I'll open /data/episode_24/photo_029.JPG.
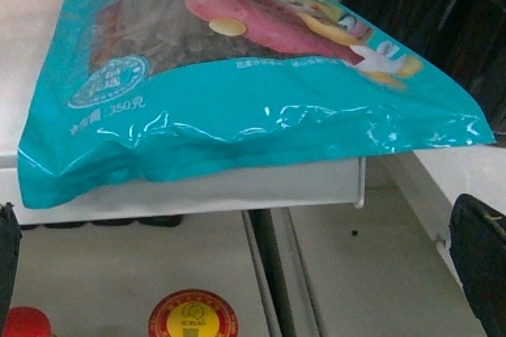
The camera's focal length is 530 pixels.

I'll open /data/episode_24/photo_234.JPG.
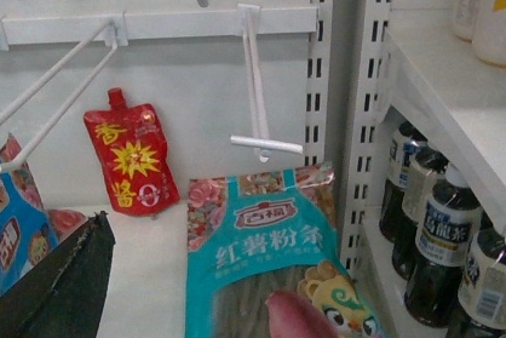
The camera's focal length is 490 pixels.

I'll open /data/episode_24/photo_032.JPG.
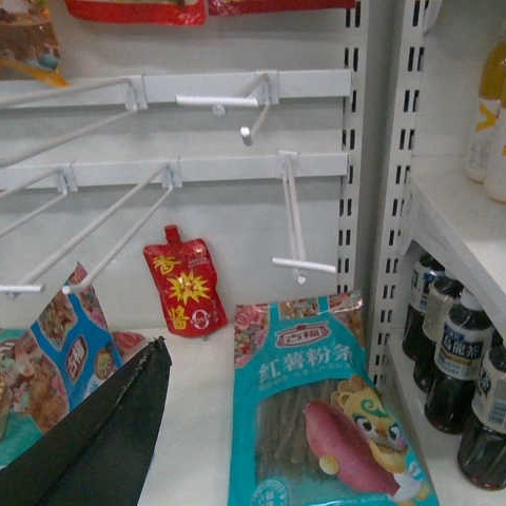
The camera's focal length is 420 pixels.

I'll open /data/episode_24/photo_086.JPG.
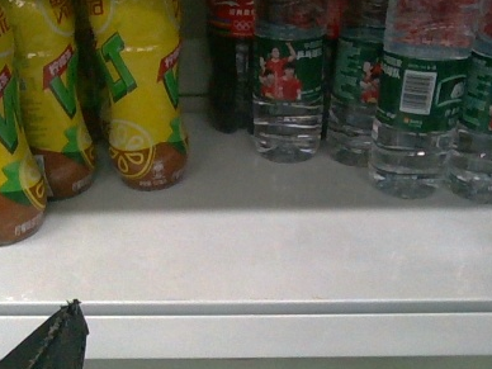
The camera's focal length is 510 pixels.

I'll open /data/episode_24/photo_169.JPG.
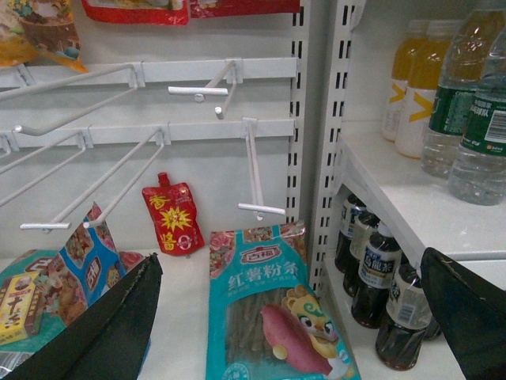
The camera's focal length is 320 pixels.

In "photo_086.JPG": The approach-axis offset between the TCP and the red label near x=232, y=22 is 42.0 centimetres.
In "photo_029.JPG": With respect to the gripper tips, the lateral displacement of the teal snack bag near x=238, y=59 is 1.8 centimetres right.
